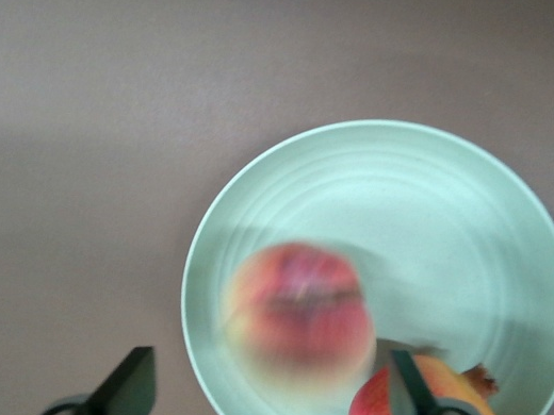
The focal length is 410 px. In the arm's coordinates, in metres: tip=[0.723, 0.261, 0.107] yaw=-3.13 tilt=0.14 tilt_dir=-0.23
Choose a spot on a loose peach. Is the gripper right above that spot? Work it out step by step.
Loose peach: pixel (298, 316)
Spot straight below the gripper: (300, 301)
Offset right in the image ~ -0.001 m
Offset up in the image ~ -0.008 m
Image right, in the arm's axes = (cos(yaw), sin(yaw)) = (cos(-3.13), sin(-3.13)) = (-1.000, -0.012)
Image up, in the arm's axes = (-sin(yaw), cos(yaw)) = (0.012, -1.000)
Move = offset right * image right + offset up * image up = -0.001 * (-1.000, -0.012) + (-0.008) * (0.012, -1.000) = (0.001, 0.008) m
Target = tip + move = (0.723, 0.261) + (0.001, 0.008) = (0.724, 0.269) m
Distance to move = sqrt(0.001**2 + 0.008**2) = 0.008 m
Lined up (within 0.02 m)? 0.008 < 0.02, so yes
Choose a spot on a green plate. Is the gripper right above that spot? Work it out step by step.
Green plate: pixel (471, 220)
Spot straight below the gripper: (300, 301)
Offset right in the image ~ 0.102 m
Offset up in the image ~ 0.045 m
Image right, in the arm's axes = (cos(yaw), sin(yaw)) = (cos(-3.13), sin(-3.13)) = (-1.000, -0.012)
Image up, in the arm's axes = (-sin(yaw), cos(yaw)) = (0.012, -1.000)
Move = offset right * image right + offset up * image up = 0.102 * (-1.000, -0.012) + 0.045 * (0.012, -1.000) = (-0.101, -0.046) m
Target = tip + move = (0.723, 0.261) + (-0.101, -0.046) = (0.622, 0.215) m
Distance to move = sqrt((-0.101)**2 + (-0.046)**2) = 0.111 m
Lined up (within 0.02 m)? 0.111 >= 0.02, so no
